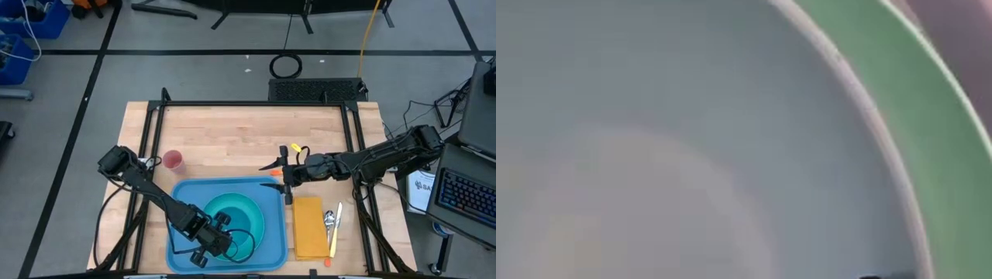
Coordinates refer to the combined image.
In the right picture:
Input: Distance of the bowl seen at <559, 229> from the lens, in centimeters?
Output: 14.0 cm.
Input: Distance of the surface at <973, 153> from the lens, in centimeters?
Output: 14.5 cm.
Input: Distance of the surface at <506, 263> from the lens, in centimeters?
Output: 14.1 cm.
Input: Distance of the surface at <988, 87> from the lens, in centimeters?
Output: 15.9 cm.
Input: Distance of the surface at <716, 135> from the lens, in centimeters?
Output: 12.7 cm.
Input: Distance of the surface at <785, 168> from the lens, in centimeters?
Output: 11.9 cm.
